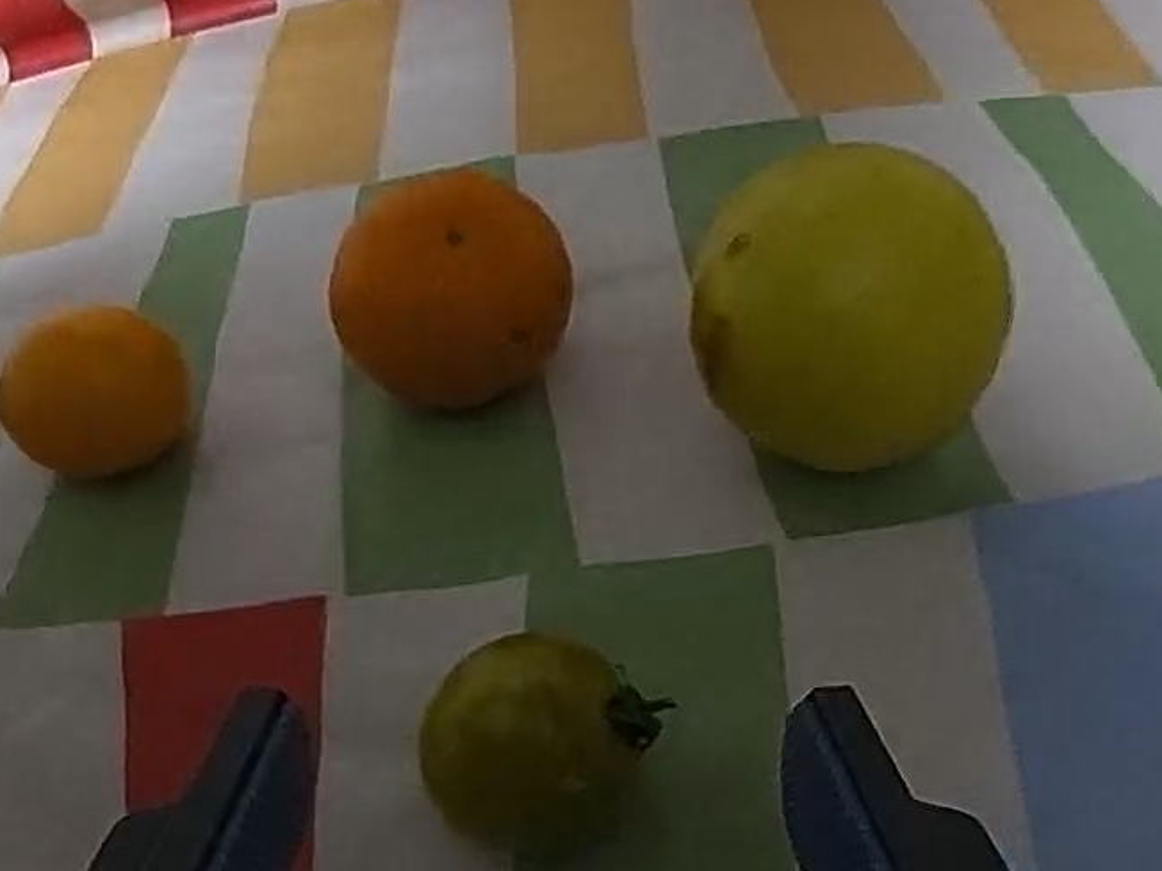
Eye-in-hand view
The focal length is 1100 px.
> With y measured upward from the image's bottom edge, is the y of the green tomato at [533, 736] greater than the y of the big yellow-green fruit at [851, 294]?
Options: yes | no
no
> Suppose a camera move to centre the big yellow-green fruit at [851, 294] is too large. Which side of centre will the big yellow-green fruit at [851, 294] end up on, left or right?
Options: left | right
left
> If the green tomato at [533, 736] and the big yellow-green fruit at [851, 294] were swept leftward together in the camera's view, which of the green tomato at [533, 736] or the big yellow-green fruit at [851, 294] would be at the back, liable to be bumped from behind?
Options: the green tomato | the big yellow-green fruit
the big yellow-green fruit
